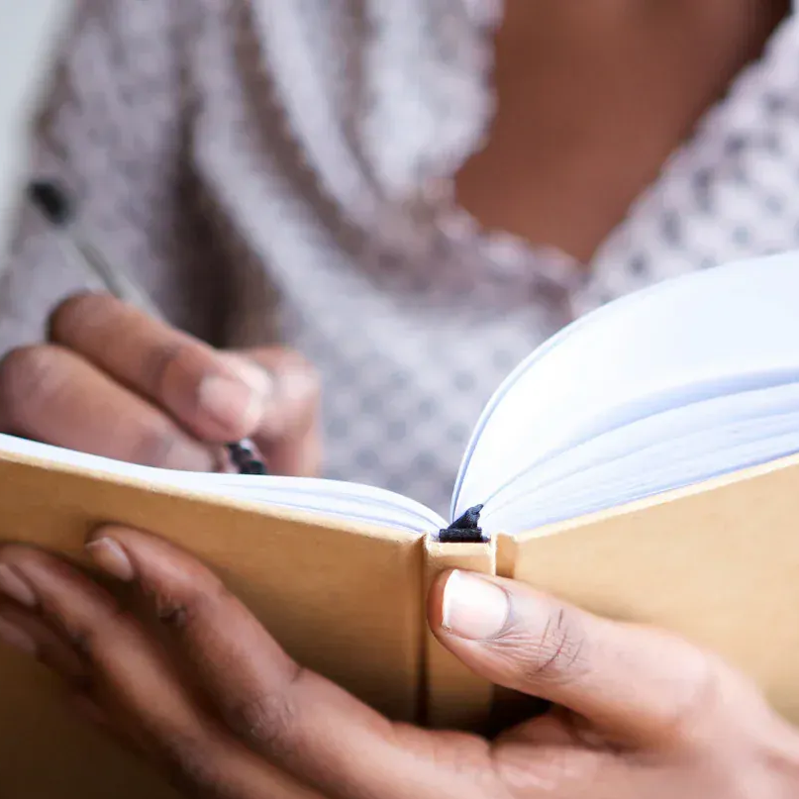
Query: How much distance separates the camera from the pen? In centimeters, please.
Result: 37.0 cm
